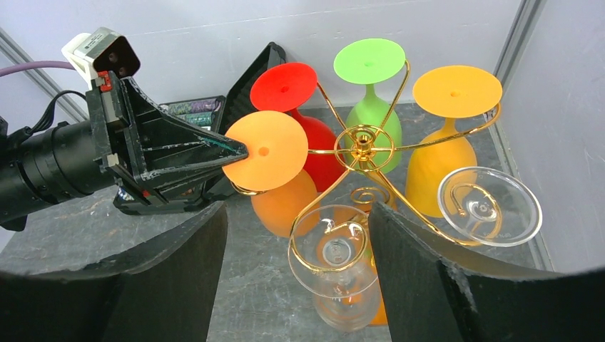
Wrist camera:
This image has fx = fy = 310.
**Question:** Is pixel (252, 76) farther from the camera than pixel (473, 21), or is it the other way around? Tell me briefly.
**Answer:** Pixel (252, 76), I'd say.

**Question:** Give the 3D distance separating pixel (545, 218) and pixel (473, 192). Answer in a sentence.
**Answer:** It's about 43 cm.

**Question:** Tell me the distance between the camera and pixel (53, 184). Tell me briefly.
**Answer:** Approximately 23 cm.

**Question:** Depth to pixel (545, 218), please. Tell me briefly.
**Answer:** 54 cm or so.

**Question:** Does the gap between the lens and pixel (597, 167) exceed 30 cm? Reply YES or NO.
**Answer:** YES

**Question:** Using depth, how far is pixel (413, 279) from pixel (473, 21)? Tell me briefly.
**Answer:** About 70 cm.

